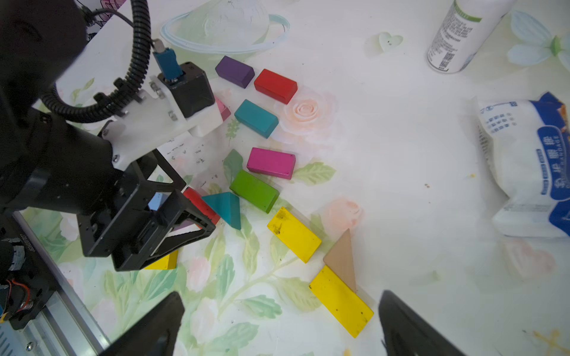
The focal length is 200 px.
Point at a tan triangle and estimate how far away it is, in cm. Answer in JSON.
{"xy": [340, 259], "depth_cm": 19.8}
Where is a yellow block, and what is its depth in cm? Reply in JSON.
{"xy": [340, 300], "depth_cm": 20.0}
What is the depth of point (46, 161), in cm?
12.2
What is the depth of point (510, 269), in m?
0.192
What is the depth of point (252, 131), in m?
0.295
